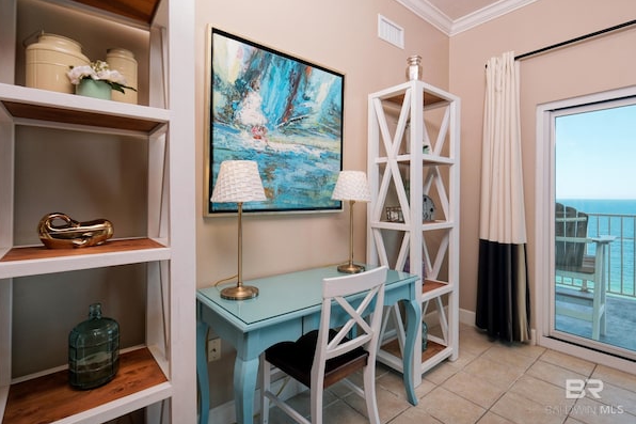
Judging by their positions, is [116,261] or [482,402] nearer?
[116,261]

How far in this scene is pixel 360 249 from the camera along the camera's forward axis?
2405mm

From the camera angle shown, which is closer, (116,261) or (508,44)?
(116,261)

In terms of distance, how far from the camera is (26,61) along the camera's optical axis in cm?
102

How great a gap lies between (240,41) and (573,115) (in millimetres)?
2643

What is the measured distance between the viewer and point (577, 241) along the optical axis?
2599 millimetres

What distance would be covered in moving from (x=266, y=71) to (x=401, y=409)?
2.12m

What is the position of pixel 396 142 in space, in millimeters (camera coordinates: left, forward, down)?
(-555, 2242, -494)

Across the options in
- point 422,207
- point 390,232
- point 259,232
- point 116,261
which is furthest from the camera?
point 390,232

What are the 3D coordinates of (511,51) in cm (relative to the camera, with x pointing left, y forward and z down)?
(-166, 271, -137)

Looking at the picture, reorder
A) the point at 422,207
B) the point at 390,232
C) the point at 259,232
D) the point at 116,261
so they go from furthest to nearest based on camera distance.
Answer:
the point at 390,232 > the point at 422,207 > the point at 259,232 > the point at 116,261

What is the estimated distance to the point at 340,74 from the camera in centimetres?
218

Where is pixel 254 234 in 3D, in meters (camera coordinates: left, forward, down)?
(0.37, 1.80, 0.13)

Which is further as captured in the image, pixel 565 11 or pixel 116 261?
pixel 565 11

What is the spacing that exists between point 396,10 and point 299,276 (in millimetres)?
2320

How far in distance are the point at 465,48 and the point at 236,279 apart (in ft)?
9.96

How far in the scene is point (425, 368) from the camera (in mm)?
2194

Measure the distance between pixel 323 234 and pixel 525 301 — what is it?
1.84 metres

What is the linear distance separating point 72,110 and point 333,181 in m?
1.48

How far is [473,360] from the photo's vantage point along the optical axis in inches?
96.3

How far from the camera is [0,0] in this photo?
3.36ft

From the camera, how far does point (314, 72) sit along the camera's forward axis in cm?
201

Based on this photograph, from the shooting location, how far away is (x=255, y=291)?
1.53 metres
